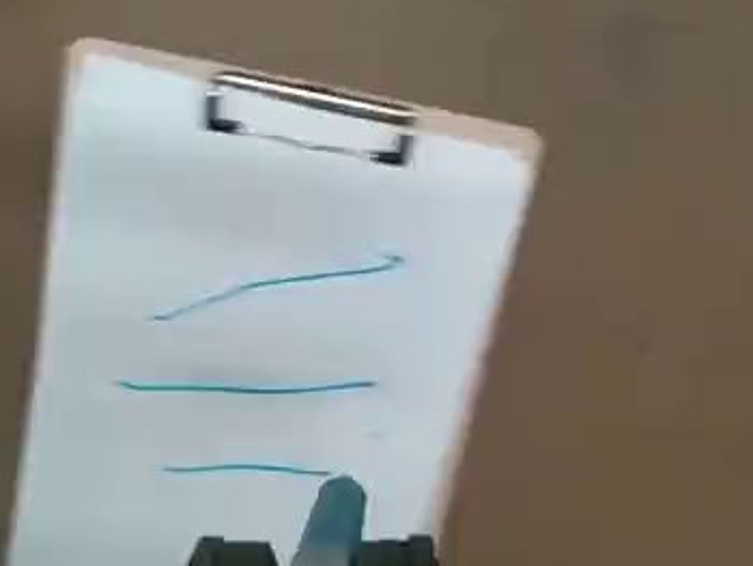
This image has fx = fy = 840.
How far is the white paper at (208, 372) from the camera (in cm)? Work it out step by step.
Actual size ~ 21.9 cm
Edges: (41, 333), (462, 433)
Apparent size = sqrt((462 - 41)**2 + (433 - 333)**2) = 433 px
Depth = focal length * actual size / apparent size = 840 * 21.9 / 433 = 42.5 cm
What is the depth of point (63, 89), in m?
0.371
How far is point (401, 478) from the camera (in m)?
0.449
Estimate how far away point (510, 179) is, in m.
0.404
